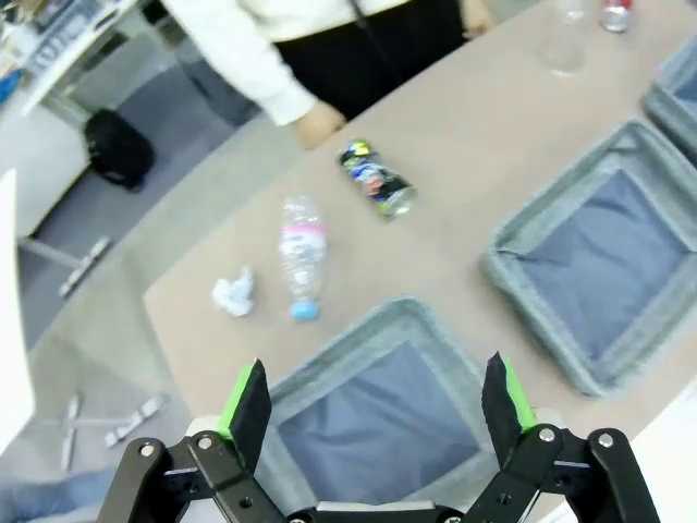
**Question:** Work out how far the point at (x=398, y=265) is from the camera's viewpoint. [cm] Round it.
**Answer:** Estimated at 50 cm.

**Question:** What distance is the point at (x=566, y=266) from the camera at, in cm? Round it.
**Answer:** Somewhere near 43 cm.

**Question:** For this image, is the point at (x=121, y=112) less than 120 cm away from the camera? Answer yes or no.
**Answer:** no

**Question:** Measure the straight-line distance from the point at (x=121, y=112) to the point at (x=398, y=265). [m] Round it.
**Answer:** Estimated: 2.73 m.

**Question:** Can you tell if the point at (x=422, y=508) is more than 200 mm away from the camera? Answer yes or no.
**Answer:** no

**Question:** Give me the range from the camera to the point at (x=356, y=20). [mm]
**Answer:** Maybe 525 mm.

